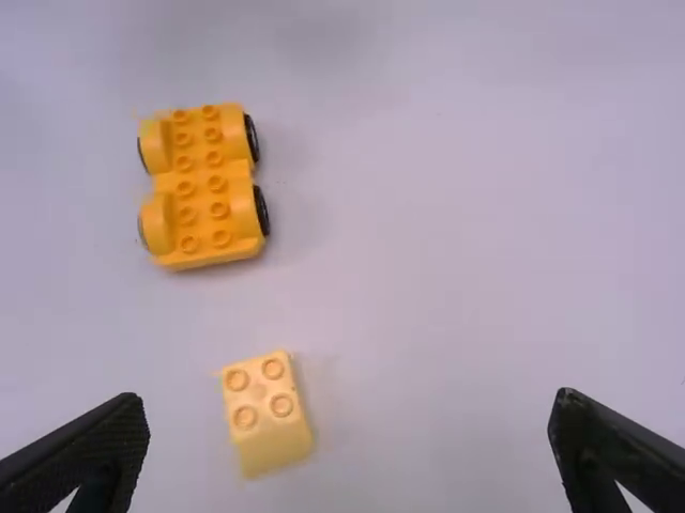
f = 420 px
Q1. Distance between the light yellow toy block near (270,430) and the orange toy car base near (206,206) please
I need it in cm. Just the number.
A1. 11.3

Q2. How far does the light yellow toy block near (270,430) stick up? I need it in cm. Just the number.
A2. 2.9

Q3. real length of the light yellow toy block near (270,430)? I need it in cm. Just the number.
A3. 4.8

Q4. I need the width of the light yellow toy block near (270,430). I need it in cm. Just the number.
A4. 3.1

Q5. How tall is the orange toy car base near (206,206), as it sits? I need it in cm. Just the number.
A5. 3.6

